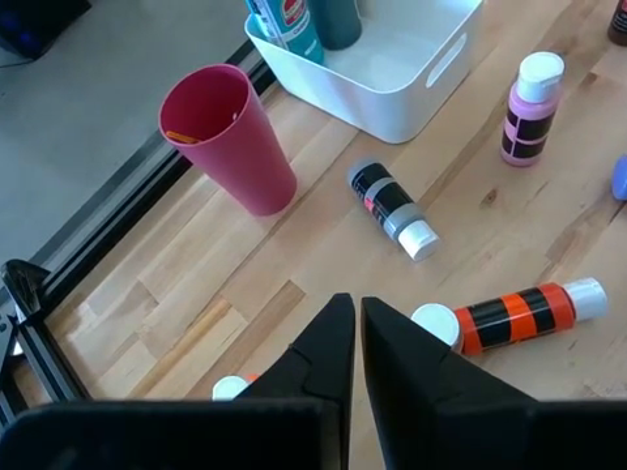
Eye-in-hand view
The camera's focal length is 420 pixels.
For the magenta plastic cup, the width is seven centimetres.
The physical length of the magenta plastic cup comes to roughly fourteen centimetres.
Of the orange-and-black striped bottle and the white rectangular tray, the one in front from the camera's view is the orange-and-black striped bottle.
